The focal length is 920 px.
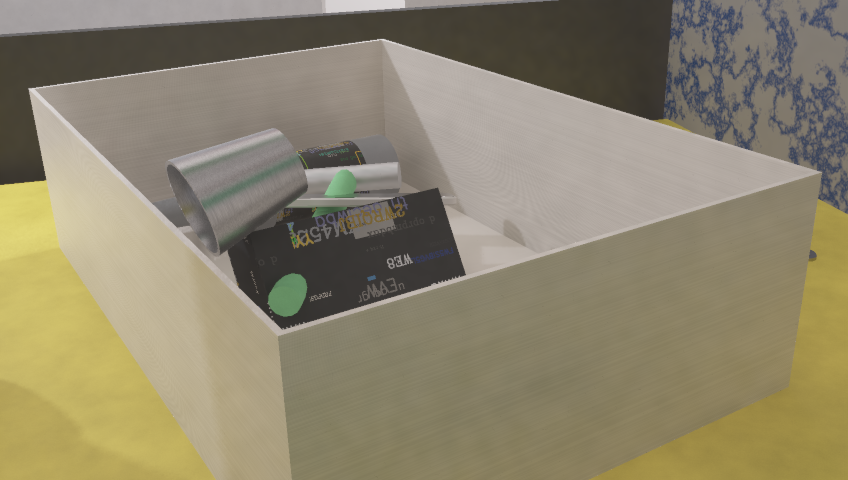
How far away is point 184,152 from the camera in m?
1.00

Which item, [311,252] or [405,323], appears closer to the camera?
[405,323]

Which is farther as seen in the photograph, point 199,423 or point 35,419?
point 35,419

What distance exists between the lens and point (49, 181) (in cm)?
92.3

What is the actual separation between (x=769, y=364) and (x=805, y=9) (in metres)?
0.53

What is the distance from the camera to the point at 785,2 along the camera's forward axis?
1.06m

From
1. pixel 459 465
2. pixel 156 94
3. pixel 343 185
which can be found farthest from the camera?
pixel 156 94

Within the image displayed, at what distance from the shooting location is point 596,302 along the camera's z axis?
1.782 ft

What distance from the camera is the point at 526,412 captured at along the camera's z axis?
1.777ft

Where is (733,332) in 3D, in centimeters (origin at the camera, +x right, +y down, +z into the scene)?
(21.2, 6.3, 62.8)

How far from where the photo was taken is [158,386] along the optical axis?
69.4cm

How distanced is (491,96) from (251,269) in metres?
0.34

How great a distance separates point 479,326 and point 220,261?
0.48 m

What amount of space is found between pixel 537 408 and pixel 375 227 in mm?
242

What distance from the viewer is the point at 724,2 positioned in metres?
1.18

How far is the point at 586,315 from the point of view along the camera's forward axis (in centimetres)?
54.2

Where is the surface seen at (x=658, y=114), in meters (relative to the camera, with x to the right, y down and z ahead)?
(0.359, -0.192, 1.405)
